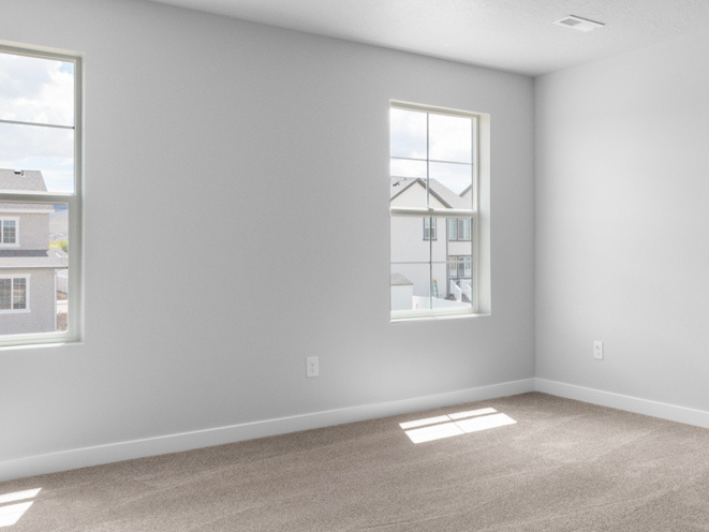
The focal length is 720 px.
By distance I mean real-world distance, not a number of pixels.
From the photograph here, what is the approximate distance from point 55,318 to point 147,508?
4.08 feet

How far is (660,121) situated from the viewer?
471 centimetres

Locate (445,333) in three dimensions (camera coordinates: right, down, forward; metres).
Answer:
(0.69, 0.49, 5.28)

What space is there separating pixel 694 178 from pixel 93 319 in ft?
12.2

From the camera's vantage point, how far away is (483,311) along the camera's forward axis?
5543mm

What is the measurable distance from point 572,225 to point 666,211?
32.6 inches

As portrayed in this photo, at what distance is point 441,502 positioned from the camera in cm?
329

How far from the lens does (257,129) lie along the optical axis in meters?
4.52

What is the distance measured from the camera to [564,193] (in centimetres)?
545

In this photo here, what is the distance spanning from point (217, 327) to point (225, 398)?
430mm

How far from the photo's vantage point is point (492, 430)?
455 centimetres

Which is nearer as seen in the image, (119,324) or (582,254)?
(119,324)

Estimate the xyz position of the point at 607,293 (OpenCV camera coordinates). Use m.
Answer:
(1.86, 0.20, 5.11)

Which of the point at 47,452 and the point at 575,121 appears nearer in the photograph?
the point at 47,452

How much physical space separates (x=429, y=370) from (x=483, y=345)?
0.53 m

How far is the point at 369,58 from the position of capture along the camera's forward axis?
4970 millimetres

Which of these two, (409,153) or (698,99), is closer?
(698,99)

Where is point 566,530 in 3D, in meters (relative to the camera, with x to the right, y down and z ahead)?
(0.88, 1.08, 2.90)

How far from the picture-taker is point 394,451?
4159mm

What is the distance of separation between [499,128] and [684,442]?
2.68 m

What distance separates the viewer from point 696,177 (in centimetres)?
449
